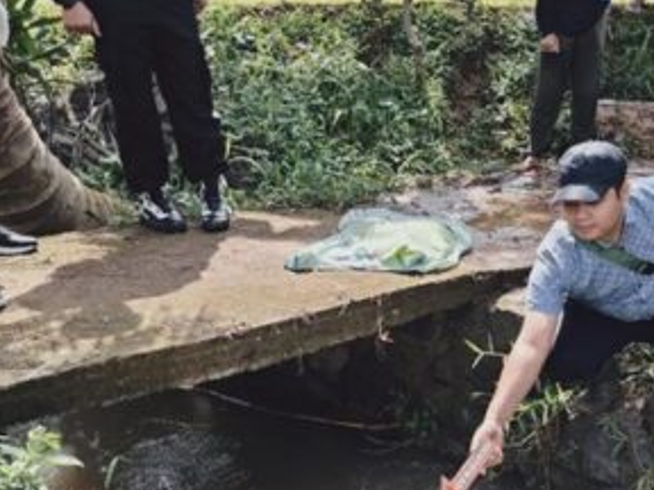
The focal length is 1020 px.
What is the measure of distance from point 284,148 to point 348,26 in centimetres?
197

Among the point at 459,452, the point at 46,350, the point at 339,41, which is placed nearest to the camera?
the point at 46,350

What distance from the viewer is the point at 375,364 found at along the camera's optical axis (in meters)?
5.06

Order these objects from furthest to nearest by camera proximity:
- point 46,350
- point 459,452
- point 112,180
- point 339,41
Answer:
point 339,41, point 112,180, point 459,452, point 46,350

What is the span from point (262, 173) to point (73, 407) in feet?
9.81

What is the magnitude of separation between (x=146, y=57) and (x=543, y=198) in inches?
93.1

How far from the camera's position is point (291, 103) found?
22.6 ft

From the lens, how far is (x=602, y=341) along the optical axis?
12.5 feet

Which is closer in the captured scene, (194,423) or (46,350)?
(46,350)

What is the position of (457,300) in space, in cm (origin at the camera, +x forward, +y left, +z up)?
(434, -56, -24)

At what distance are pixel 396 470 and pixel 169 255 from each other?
142cm

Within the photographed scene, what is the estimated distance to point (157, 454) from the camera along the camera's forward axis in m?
4.87

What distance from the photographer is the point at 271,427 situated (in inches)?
203

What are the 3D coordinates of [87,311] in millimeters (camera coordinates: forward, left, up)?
(3942, 902, -255)

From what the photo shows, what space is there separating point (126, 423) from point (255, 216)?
1.25 meters

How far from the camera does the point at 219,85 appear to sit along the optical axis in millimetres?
7128

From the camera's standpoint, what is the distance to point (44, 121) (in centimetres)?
663

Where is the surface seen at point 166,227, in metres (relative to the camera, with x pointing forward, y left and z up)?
(5.03, 0.77, 0.08)

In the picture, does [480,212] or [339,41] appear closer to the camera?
[480,212]

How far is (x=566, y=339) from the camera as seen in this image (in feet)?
12.6

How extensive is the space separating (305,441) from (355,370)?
17.7 inches

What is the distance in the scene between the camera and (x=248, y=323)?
3802mm

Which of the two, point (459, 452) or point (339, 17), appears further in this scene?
point (339, 17)
